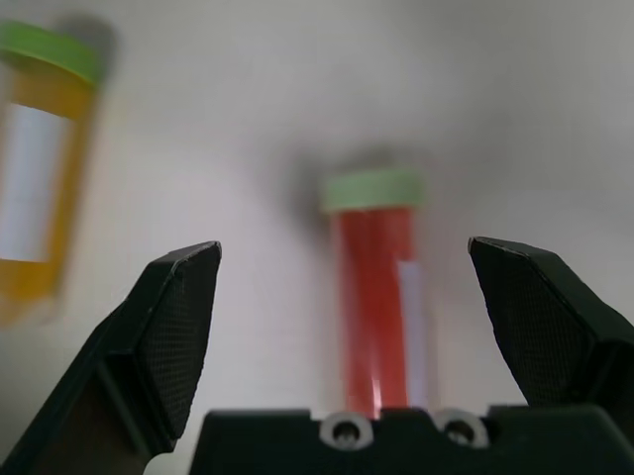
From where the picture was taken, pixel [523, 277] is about 3 inches away.
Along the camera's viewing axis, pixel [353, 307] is 5 inches out.
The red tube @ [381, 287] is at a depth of 5 inches.
